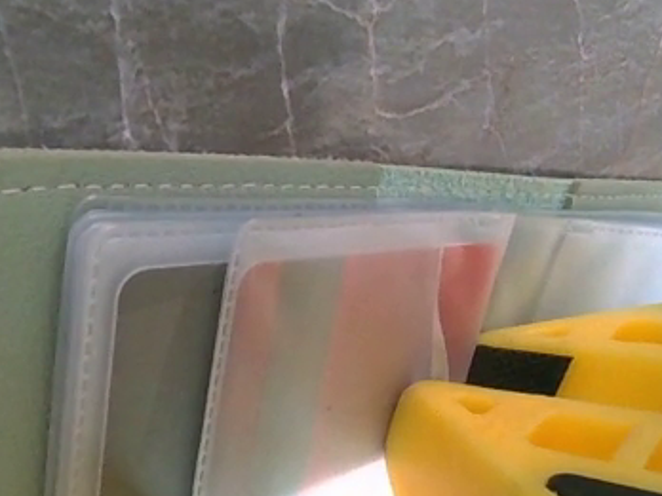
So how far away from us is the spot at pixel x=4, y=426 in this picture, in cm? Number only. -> 7.7
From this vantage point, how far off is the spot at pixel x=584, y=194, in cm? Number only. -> 14.3
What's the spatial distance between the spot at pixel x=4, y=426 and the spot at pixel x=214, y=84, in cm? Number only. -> 4.5
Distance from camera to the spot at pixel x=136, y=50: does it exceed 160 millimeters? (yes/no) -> No.
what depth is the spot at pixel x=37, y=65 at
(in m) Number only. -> 0.073
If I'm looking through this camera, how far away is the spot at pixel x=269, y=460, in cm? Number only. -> 9.8
